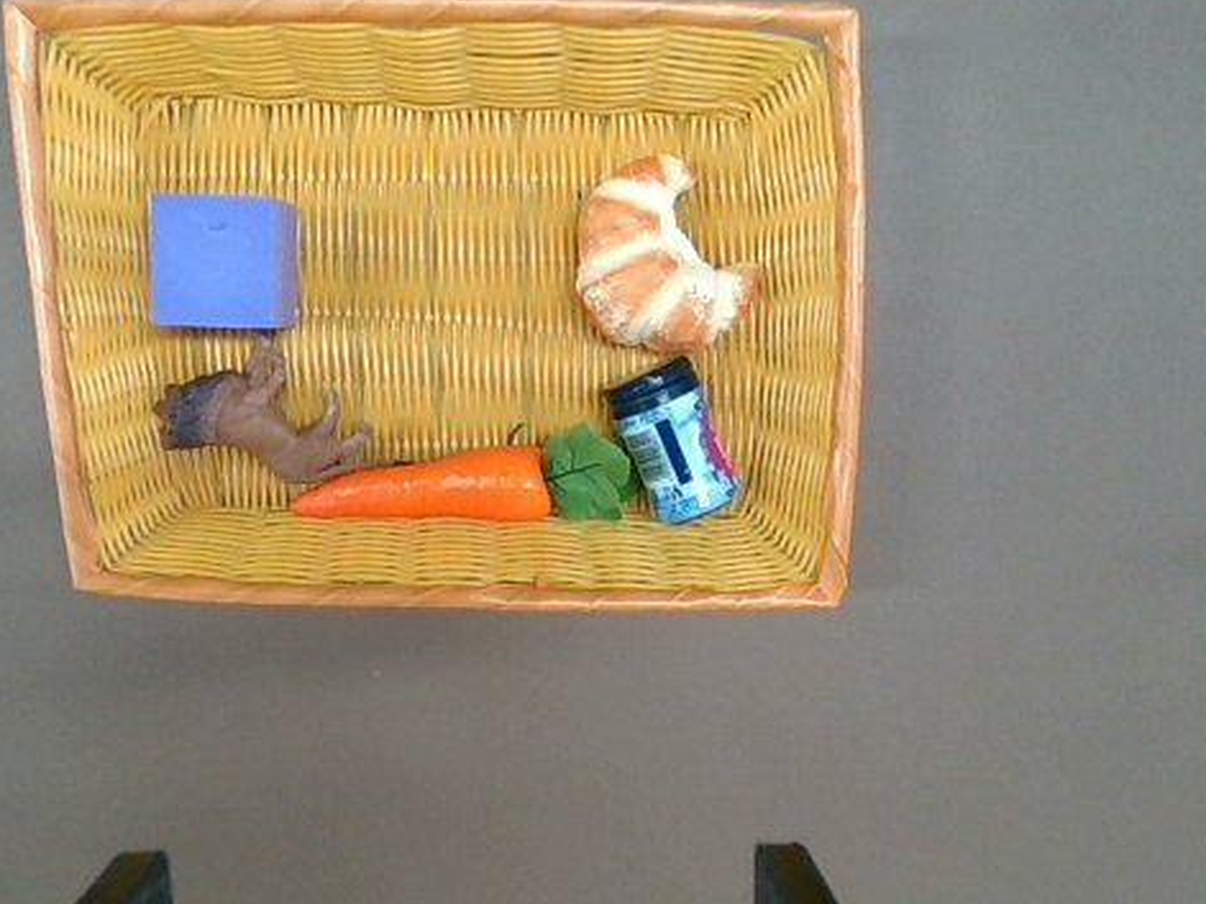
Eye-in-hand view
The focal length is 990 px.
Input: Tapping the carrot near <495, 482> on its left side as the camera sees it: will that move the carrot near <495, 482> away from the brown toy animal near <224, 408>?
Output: yes
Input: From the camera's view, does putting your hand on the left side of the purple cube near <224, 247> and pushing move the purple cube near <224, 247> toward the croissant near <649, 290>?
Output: yes
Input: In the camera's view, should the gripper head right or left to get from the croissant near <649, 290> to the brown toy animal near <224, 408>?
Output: left
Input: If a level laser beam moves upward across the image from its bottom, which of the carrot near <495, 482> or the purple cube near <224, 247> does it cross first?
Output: the carrot
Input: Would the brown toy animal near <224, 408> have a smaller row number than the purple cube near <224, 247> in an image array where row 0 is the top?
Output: no
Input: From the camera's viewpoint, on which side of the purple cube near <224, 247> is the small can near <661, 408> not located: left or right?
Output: left
